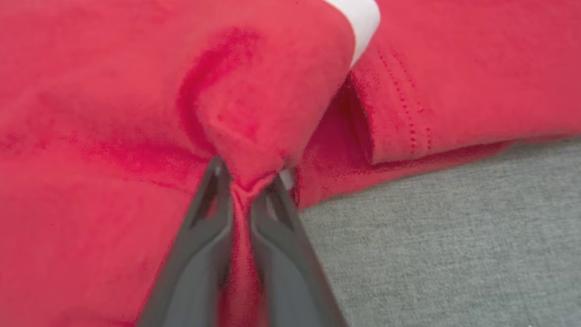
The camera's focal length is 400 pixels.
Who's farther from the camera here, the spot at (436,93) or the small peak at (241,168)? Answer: the spot at (436,93)
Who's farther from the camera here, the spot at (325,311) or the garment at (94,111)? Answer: the garment at (94,111)
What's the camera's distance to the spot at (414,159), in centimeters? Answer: 15.4 cm
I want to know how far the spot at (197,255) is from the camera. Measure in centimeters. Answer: 7.2 cm
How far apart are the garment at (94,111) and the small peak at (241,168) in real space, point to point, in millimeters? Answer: 48 mm
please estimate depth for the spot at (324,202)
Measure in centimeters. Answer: 15.9 cm
